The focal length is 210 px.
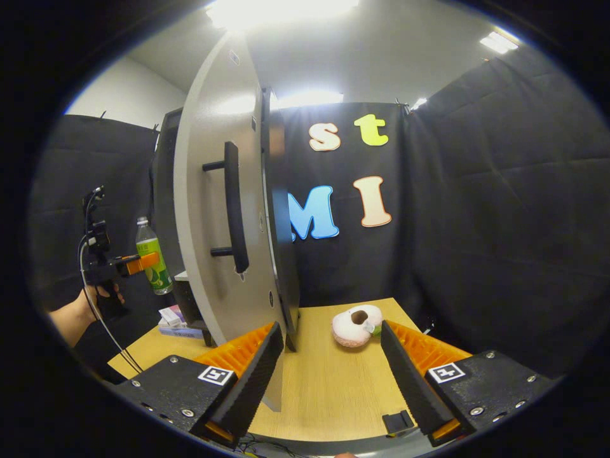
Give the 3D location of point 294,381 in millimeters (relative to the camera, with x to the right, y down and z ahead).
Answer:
(-49, 483, 419)

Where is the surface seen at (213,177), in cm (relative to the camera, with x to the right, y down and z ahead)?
(-10.3, -6.4, 20.3)

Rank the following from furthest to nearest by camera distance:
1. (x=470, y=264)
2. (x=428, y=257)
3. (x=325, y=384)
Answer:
(x=428, y=257) → (x=470, y=264) → (x=325, y=384)

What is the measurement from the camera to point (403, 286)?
0.994m

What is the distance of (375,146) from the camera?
1.042m

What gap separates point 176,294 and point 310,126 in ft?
3.928

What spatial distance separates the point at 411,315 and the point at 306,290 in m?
0.634

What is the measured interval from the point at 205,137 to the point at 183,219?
10.1cm

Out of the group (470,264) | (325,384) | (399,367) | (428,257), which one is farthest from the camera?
(428,257)

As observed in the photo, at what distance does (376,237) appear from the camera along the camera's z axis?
1.015 m

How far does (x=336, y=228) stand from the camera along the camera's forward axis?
1.051 metres

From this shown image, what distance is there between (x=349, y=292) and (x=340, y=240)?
0.335 m

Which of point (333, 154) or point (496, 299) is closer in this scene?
point (496, 299)

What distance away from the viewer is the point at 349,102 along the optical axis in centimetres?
109.0

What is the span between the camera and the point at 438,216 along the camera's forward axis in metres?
0.790

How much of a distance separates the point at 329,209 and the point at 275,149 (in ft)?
1.856

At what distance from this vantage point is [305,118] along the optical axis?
1.120 m

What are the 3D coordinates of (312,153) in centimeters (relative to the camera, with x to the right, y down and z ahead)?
(3.2, -49.0, 109.9)

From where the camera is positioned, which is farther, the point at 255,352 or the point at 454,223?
the point at 454,223

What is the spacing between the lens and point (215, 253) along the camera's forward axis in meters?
0.187

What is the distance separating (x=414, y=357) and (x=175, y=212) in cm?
21.1

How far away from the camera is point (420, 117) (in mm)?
849

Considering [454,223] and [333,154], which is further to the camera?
[333,154]
